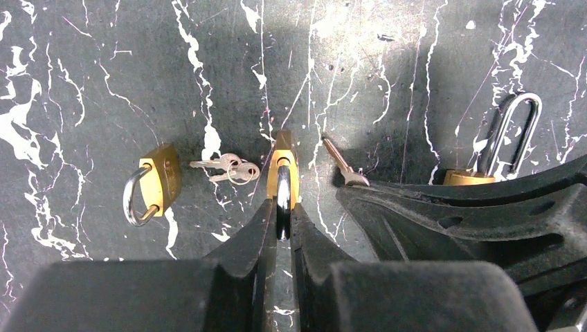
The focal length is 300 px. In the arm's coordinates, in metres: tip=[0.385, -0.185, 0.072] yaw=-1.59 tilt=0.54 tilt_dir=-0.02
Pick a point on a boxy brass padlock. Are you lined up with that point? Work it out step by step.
Boxy brass padlock: pixel (284, 162)
Going straight down, the gripper lands at: (284, 169)
Error right in the picture: about 0.001 m
Error up in the picture: about 0.018 m
Picture right, in the arm's axes = (cos(yaw), sin(yaw)) = (cos(-1.59), sin(-1.59)) = (-0.019, -1.000)
Picture up, in the arm's axes = (-sin(yaw), cos(yaw)) = (1.000, -0.019)
Move = error right * picture right + error up * picture up = 0.001 * (-0.019, -1.000) + 0.018 * (1.000, -0.019) = (0.018, -0.001) m
Target = tip + move = (0.385, -0.185) + (0.018, -0.001) = (0.403, -0.186) m
Distance to move = sqrt(0.018^2 + (-0.001)^2) = 0.018 m
Lined up (within 0.02 m)? 0.018 < 0.02, so yes
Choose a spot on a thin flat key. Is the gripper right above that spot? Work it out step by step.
Thin flat key: pixel (341, 160)
Going straight down, the gripper lands at: (284, 169)
Error right in the picture: about 0.037 m
Error up in the picture: about 0.008 m
Picture right, in the arm's axes = (cos(yaw), sin(yaw)) = (cos(-1.59), sin(-1.59)) = (-0.019, -1.000)
Picture up, in the arm's axes = (-sin(yaw), cos(yaw)) = (1.000, -0.019)
Move = error right * picture right + error up * picture up = 0.037 * (-0.019, -1.000) + 0.008 * (1.000, -0.019) = (0.007, -0.037) m
Target = tip + move = (0.385, -0.185) + (0.007, -0.037) = (0.392, -0.222) m
Distance to move = sqrt(0.007^2 + (-0.037)^2) = 0.038 m
Lined up (within 0.02 m)? 0.038 >= 0.02, so no
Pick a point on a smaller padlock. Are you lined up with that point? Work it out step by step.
Smaller padlock: pixel (157, 186)
Going straight down, the gripper lands at: (284, 169)
Error right in the picture: about -0.072 m
Error up in the picture: about 0.001 m
Picture right, in the arm's axes = (cos(yaw), sin(yaw)) = (cos(-1.59), sin(-1.59)) = (-0.019, -1.000)
Picture up, in the arm's axes = (-sin(yaw), cos(yaw)) = (1.000, -0.019)
Move = error right * picture right + error up * picture up = -0.072 * (-0.019, -1.000) + 0.001 * (1.000, -0.019) = (0.002, 0.072) m
Target = tip + move = (0.385, -0.185) + (0.002, 0.072) = (0.387, -0.113) m
Distance to move = sqrt(0.002^2 + 0.072^2) = 0.072 m
Lined up (within 0.02 m)? 0.072 >= 0.02, so no
